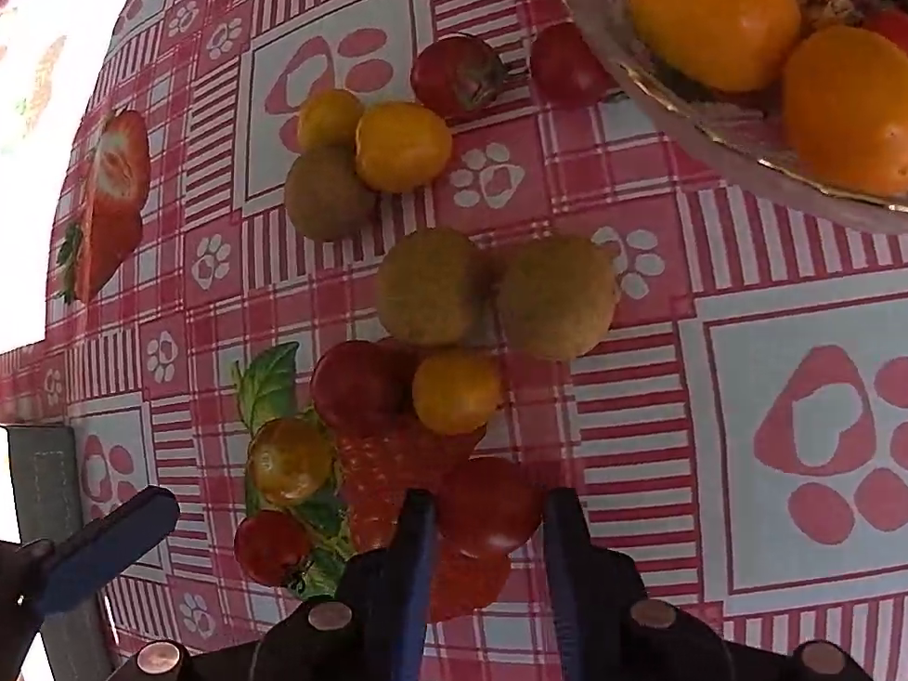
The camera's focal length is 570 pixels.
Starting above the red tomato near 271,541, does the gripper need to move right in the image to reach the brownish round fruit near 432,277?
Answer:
Yes
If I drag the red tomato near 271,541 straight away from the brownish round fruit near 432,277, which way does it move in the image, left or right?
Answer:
Left
